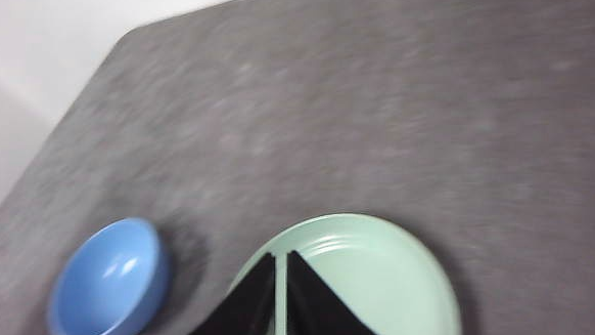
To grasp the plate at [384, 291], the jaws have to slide right.
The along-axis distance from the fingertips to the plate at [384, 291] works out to 20.2 cm.
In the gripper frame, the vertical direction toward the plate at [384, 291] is down.
